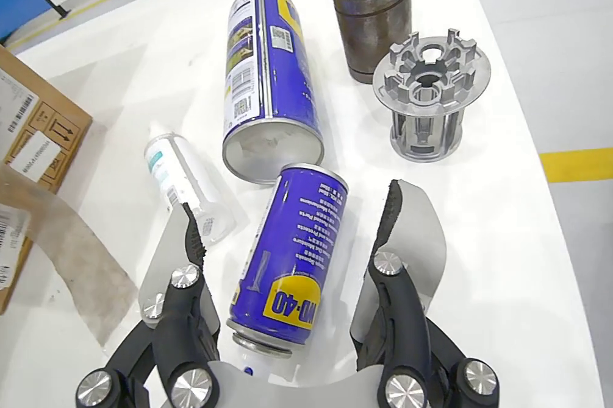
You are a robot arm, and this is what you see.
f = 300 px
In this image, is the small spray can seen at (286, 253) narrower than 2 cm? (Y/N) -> N
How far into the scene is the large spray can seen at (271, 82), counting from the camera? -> 18.3 cm
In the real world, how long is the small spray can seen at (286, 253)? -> 10.1 cm
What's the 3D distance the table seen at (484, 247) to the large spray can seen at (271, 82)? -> 15.8 cm
